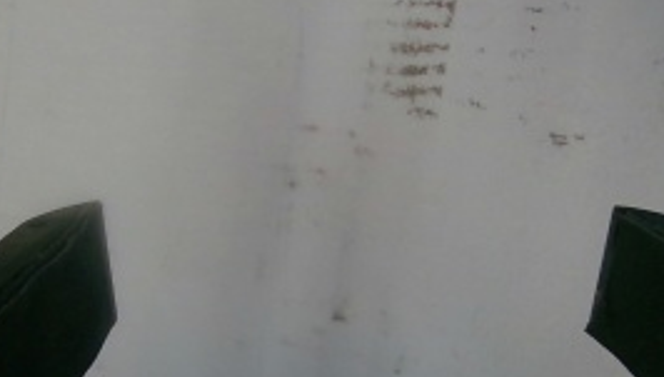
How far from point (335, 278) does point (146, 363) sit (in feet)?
0.41

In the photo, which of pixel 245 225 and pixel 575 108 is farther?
pixel 245 225

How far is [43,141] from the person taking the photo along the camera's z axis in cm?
31.5

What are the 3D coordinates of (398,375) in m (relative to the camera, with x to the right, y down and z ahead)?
(0.035, 0.100, 0.289)

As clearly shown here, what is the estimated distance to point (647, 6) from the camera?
271mm

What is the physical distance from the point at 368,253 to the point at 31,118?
21.6 centimetres

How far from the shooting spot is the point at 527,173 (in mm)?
279

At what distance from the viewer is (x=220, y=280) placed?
301 millimetres

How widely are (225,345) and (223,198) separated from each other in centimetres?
8.4

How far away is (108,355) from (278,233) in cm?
12.9

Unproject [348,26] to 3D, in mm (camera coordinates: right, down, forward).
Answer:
(8, -85, 290)

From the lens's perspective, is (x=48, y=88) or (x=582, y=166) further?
(x=48, y=88)

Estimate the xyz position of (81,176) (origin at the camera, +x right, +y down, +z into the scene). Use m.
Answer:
(-0.149, -0.007, 0.312)

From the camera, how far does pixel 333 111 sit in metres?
0.29

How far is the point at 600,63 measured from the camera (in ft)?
0.90

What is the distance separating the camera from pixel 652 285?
3.22 inches

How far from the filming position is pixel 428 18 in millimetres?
284

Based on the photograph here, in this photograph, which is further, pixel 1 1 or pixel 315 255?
pixel 1 1

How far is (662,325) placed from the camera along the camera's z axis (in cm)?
8.0

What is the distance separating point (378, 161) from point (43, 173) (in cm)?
19.9

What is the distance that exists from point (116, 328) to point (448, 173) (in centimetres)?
21.0
